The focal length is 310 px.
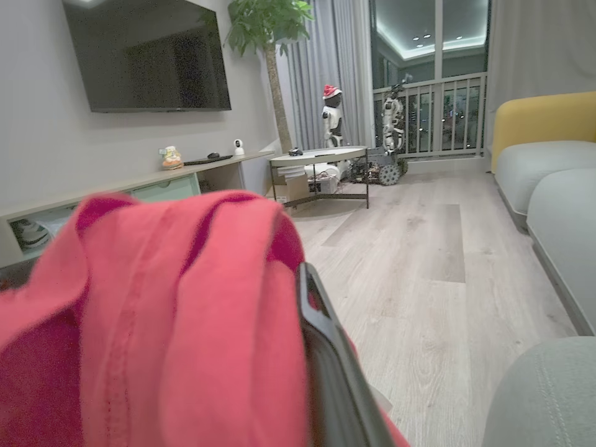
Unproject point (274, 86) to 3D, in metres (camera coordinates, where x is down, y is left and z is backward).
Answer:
(-1.227, 0.213, -2.772)

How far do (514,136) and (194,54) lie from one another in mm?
2388

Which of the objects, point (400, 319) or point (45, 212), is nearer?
point (400, 319)

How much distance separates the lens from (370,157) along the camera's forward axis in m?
3.174

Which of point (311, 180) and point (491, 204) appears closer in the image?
point (491, 204)

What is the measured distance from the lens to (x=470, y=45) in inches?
124.65

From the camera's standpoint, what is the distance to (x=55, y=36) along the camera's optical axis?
144.2cm

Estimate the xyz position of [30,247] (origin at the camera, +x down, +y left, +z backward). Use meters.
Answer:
(0.098, 1.091, -1.209)

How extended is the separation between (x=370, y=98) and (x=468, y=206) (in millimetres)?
1871

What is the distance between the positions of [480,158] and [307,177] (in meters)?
1.908

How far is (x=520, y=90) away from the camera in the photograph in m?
2.771

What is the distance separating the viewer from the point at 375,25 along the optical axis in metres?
3.500

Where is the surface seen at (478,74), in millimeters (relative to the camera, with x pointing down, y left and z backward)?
(-1507, -1827, -3160)

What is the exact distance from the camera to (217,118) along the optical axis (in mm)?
2462

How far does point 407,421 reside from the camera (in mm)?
694

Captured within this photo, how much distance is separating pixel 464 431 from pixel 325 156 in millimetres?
1788

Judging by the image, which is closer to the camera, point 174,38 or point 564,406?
point 564,406

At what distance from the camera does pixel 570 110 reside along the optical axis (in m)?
2.081

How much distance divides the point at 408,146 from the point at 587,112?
67.91 inches

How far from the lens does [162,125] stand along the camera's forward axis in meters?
2.005

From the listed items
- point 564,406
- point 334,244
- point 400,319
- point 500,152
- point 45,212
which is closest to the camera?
point 564,406

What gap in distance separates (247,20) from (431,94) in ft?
6.759

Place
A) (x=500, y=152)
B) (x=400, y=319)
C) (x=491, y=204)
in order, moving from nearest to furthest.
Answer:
(x=400, y=319) → (x=491, y=204) → (x=500, y=152)
